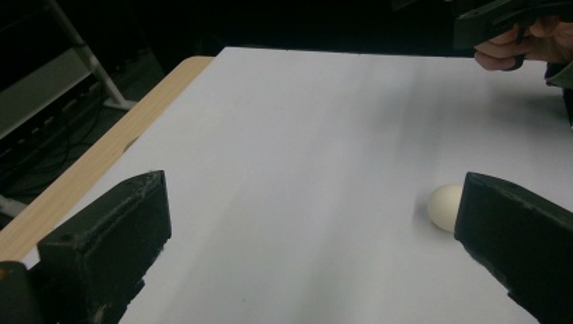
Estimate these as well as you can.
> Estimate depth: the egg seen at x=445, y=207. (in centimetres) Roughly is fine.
I'd estimate 24 centimetres.
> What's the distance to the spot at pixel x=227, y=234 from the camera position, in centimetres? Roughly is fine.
That's 28 centimetres.
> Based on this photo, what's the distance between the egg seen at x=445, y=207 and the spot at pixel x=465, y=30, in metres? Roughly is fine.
About 0.13 metres, straight-line.
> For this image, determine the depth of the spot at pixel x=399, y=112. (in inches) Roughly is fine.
The depth is 14 inches.
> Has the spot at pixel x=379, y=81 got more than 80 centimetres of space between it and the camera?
No
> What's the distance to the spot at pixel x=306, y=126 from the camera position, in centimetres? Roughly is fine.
Somewhere near 37 centimetres.
